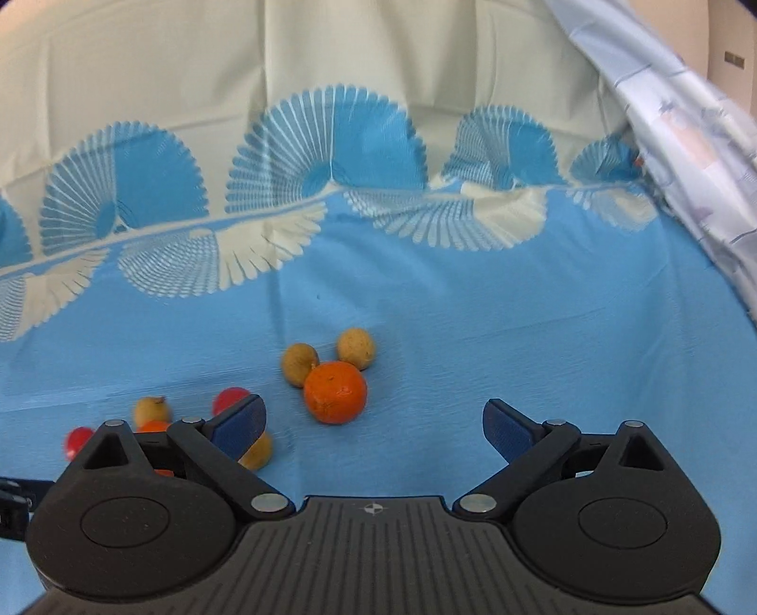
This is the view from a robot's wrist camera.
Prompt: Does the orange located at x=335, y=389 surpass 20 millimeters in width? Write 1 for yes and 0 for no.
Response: 1

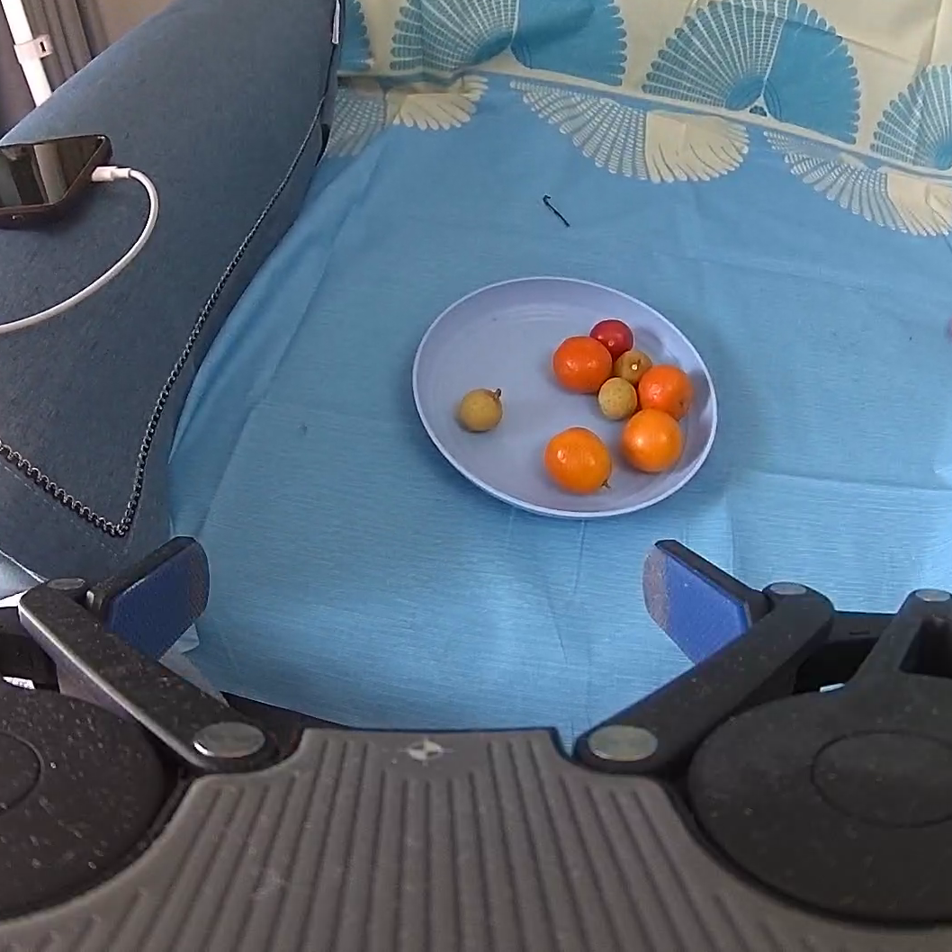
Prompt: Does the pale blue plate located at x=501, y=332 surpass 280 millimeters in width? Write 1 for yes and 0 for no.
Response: 0

